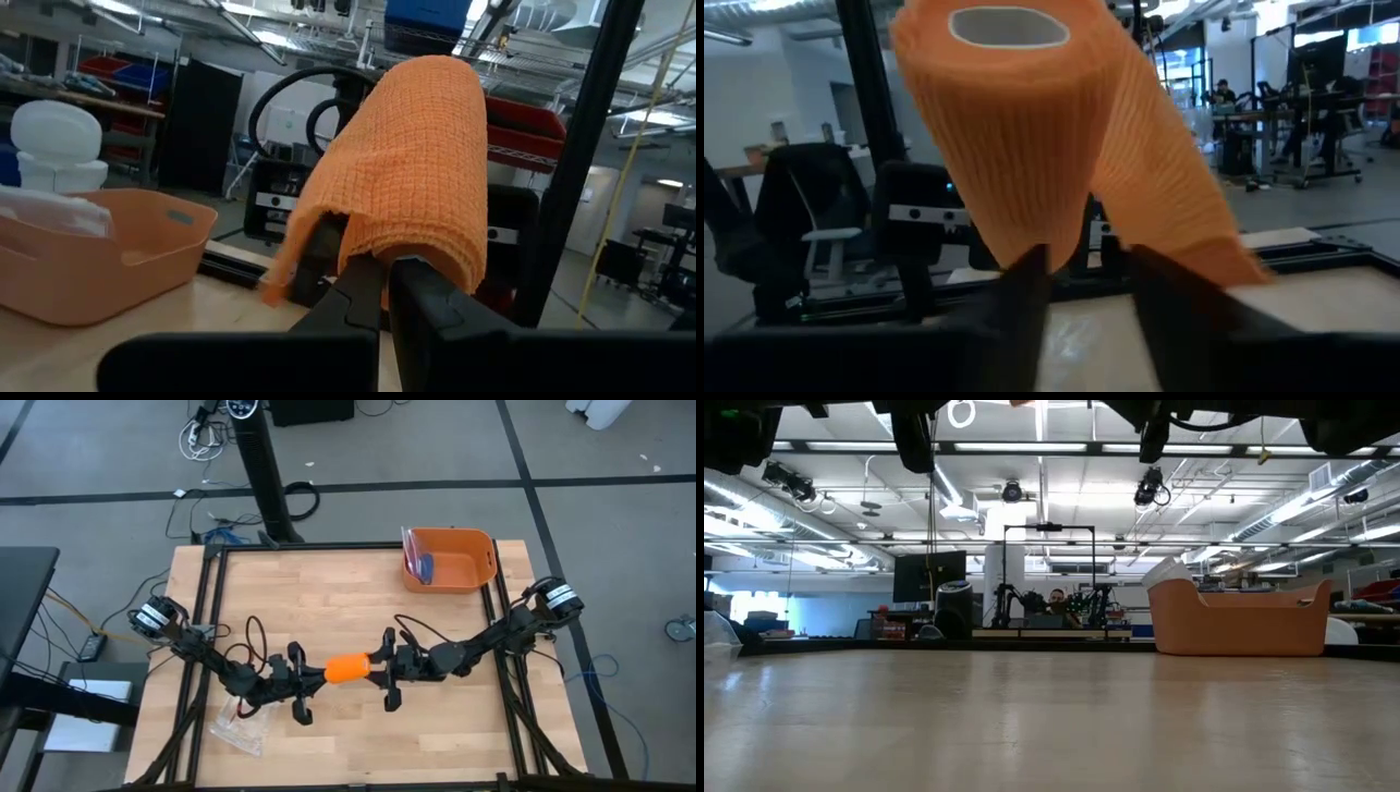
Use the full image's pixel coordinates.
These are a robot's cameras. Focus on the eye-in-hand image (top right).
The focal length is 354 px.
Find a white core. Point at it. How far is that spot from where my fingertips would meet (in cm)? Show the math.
Where the fingertips would meet: at (1089, 257), depth ≈ 10.9 cm
White core: at (1008, 26), depth ≈ 7.7 cm
Ahead = object depth - fingertip depth = 7.7 - 10.9 = -3.2 cm
Right of the fingertips ≈ -2.1 cm
Down from the fingertips ≈ -5.6 cm
Distance = √(ahead² + right² + down²) = √((-3.2)² + (-2.1)² + (-5.6)²) = 6.8 cm
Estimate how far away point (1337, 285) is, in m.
0.51
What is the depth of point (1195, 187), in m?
0.10
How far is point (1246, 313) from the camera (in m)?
0.06
